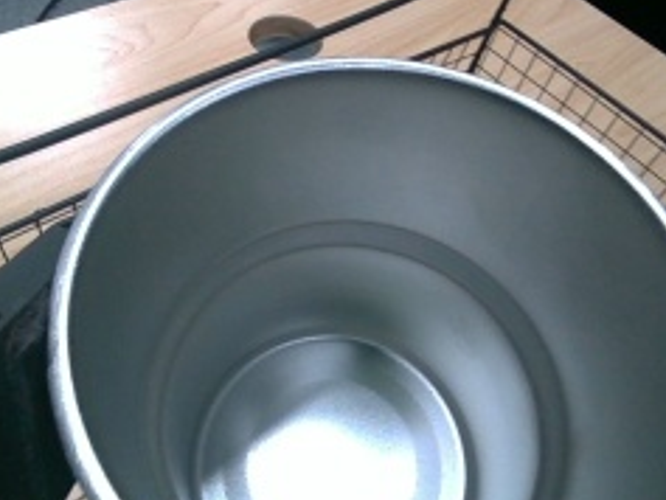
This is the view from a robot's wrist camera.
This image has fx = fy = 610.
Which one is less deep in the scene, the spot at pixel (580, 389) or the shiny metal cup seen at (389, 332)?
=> The spot at pixel (580, 389)
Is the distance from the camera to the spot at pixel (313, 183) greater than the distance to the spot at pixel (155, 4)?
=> No
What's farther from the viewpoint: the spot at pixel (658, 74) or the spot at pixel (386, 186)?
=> The spot at pixel (658, 74)
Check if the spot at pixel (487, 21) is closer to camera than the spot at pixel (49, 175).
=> No
